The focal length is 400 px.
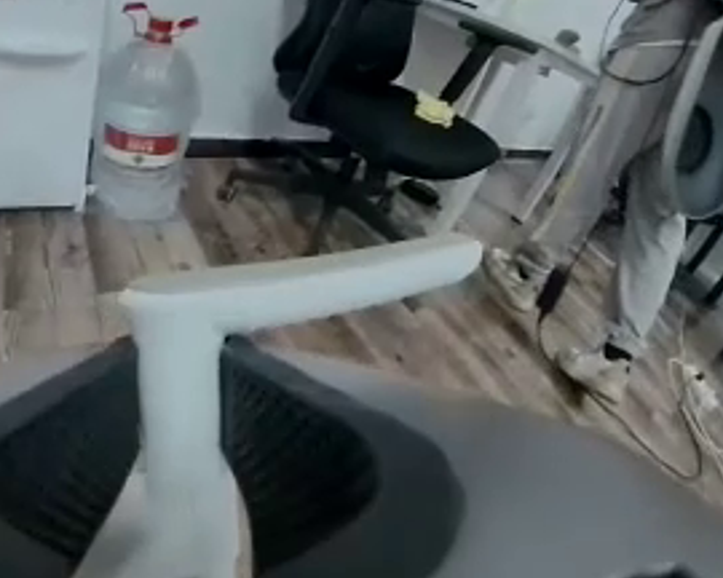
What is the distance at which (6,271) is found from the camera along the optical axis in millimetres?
625

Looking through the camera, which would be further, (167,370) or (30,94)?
(30,94)

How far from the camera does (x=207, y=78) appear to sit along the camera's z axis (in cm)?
104.2

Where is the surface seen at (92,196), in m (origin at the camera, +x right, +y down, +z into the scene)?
(-0.685, -0.206, 0.880)

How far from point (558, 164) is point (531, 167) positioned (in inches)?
45.69

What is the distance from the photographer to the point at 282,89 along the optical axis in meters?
0.975

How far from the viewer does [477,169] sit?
3.417ft

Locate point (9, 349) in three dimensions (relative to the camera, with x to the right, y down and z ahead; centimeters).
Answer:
(-57.8, 15.6, 55.3)

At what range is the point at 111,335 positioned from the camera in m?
0.689

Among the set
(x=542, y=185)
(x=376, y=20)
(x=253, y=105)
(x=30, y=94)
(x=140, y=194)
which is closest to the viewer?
(x=30, y=94)

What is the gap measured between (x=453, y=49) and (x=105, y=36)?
1449mm

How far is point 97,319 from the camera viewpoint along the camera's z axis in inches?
27.40

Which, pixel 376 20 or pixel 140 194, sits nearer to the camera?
pixel 140 194

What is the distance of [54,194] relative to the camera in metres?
0.745

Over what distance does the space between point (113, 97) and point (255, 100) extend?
591mm

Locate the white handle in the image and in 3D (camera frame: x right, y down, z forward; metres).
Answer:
[186,448], at (-0.046, 0.049, 0.114)

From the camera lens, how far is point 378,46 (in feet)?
3.616

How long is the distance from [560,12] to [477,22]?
1494mm
